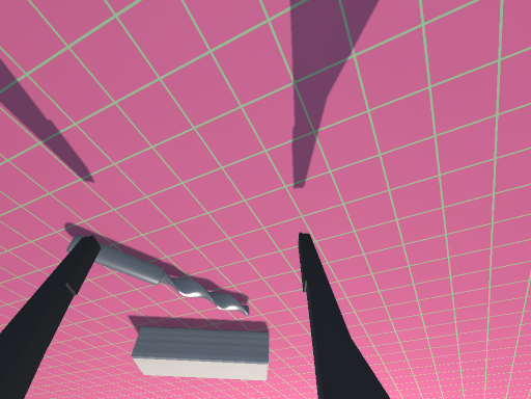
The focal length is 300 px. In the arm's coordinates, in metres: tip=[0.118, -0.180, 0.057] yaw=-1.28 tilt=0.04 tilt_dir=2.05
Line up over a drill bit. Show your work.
Drill bit: pixel (160, 276)
Going straight down, the gripper lands at: (206, 208)
Gap right in the picture: about -0.036 m
Gap up in the picture: about -0.052 m
Picture right, in the arm's axes = (cos(yaw), sin(yaw)) = (cos(-1.28), sin(-1.28)) = (0.287, -0.958)
Picture up, in the arm's axes = (-sin(yaw), cos(yaw)) = (0.958, 0.287)
Move = gap right * picture right + gap up * picture up = -0.036 * (0.287, -0.958) + (-0.052) * (0.958, 0.287) = (-0.060, 0.020) m
New position = tip + move = (0.118, -0.180) + (-0.060, 0.020) = (0.058, -0.160) m
Distance to move = sqrt((-0.060)^2 + 0.020^2) = 0.063 m
Lined up already (within 0.02 m)? 0.063 >= 0.02, so no
